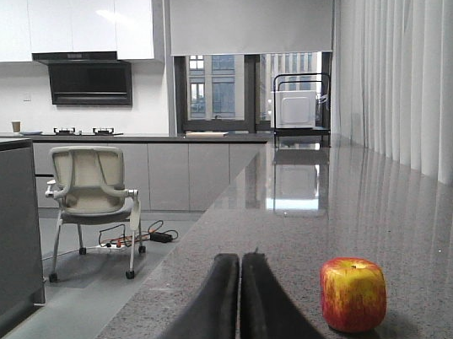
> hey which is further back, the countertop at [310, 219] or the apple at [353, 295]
the countertop
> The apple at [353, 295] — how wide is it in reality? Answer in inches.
2.5 inches
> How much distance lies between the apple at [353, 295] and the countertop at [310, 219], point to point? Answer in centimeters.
47.4 centimeters
